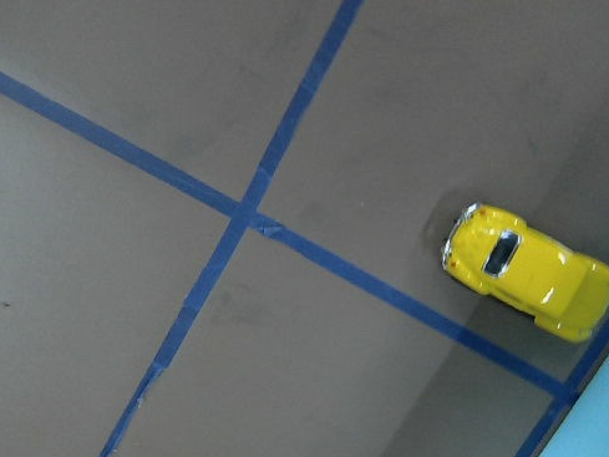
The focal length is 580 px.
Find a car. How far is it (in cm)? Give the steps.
Location: (502, 258)
Opposite edges: (509, 305), (547, 236)
Size in pixels = sqrt((547 - 509)^2 + (305 - 236)^2) = 79 px
True size: about 4.3 cm
Distance = focal length * true size / size in pixels = 580 * 4.3 / 79 = 31.6 cm
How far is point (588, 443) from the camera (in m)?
0.343
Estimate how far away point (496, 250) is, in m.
0.317
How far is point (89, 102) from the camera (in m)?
0.308
